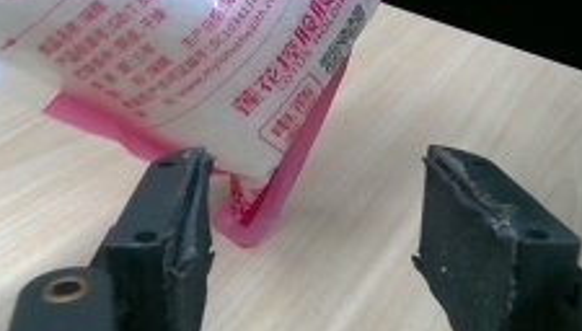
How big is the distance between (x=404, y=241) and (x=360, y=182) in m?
0.034

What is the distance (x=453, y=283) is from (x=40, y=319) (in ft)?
0.204

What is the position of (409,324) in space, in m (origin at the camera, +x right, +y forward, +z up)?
(0.037, 0.180, -0.050)

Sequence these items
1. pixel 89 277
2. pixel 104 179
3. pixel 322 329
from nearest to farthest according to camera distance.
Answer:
pixel 89 277, pixel 322 329, pixel 104 179

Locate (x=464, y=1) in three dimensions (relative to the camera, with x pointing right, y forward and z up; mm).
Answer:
(124, 403, 118)

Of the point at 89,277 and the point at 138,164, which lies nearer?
the point at 89,277

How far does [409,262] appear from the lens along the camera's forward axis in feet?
0.656

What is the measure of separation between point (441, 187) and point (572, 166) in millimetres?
192

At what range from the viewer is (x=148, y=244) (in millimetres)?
72

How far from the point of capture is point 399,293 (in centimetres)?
18.9

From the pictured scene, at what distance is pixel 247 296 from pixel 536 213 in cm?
11.6

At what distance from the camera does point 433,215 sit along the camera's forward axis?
0.101 meters

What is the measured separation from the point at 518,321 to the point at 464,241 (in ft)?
0.050

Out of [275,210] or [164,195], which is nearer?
[164,195]

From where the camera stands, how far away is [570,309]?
0.073 meters

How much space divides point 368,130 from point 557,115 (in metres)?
0.107

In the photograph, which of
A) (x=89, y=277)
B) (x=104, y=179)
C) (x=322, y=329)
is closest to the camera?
(x=89, y=277)

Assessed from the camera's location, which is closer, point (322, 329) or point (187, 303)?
point (187, 303)

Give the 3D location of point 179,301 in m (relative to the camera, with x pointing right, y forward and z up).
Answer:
(-0.015, 0.076, -0.018)

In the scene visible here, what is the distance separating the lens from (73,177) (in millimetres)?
212

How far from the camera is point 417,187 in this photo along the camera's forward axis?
0.233 metres

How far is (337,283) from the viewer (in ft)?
0.619

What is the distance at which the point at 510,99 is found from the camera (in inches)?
11.77
